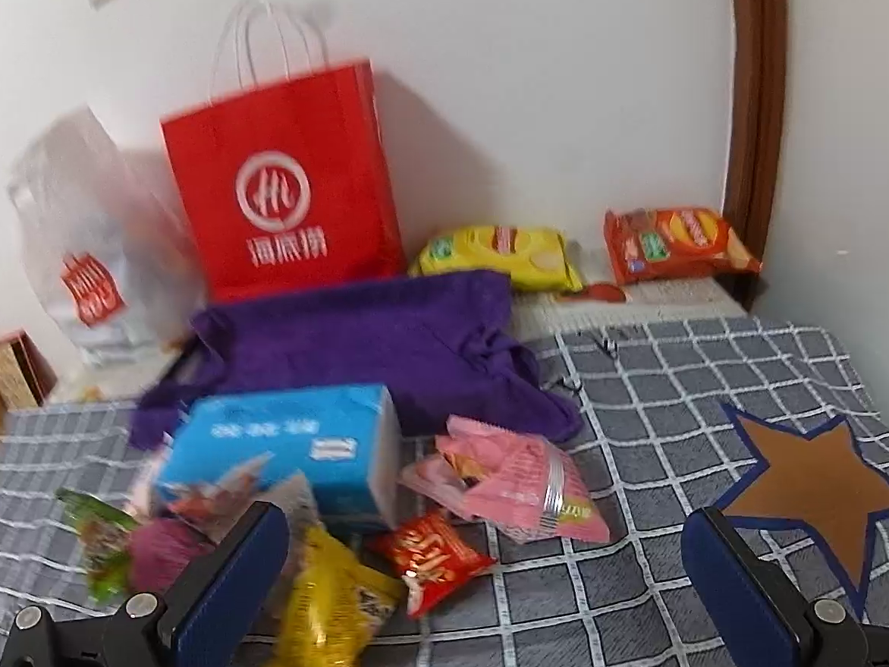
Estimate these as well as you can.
Can you tell me which is farther away, the red paper bag at pixel column 283, row 180 or the red packet at pixel column 426, row 551? Answer: the red paper bag
Do you know how wide the puffy pink snack bag at pixel column 519, row 482 is? Answer: 2 inches
What's the camera depth reading for the blue tissue pack at pixel column 337, row 434? Answer: 11 inches
The puffy pink snack bag at pixel column 519, row 482 or the purple cloth bag at pixel column 430, row 338, which one's closer? Answer: the puffy pink snack bag
